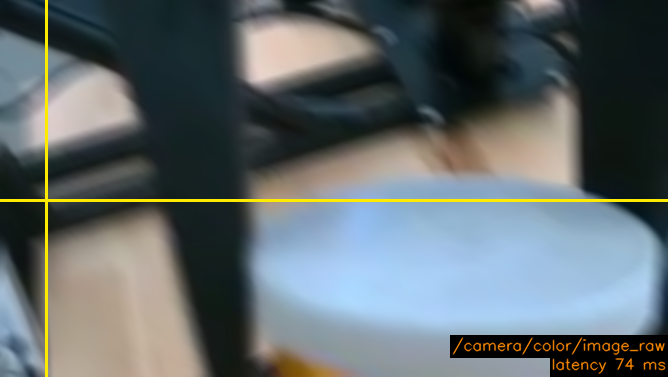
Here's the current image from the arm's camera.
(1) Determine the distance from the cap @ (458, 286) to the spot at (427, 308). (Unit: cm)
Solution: about 0.5 centimetres
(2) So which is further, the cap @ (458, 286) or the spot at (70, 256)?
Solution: the spot at (70, 256)
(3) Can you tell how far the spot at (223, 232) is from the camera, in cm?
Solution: about 8.2 centimetres
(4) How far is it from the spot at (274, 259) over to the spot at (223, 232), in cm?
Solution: about 0.6 centimetres
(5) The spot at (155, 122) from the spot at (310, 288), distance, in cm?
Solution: about 2.5 centimetres
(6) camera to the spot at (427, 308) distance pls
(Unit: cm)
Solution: about 6.7 centimetres
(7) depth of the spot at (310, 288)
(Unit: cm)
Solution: about 7.4 centimetres
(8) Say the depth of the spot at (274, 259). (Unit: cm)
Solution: about 8.3 centimetres
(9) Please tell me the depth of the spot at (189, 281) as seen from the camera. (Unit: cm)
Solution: about 8.3 centimetres
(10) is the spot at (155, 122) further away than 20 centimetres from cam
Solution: no
